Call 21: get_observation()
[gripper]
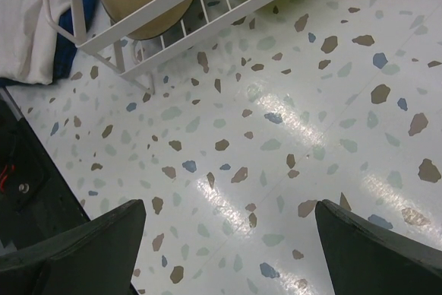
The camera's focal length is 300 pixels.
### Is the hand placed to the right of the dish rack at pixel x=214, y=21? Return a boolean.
True

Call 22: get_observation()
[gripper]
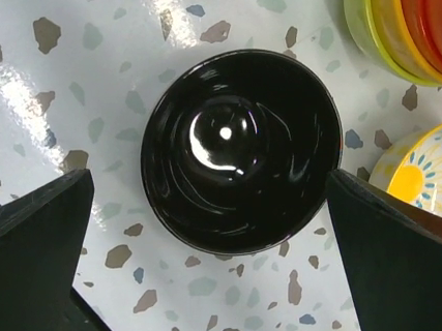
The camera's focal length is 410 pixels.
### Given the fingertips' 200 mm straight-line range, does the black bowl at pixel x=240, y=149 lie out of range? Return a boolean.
False

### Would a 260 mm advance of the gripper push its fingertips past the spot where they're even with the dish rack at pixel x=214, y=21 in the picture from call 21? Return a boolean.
True

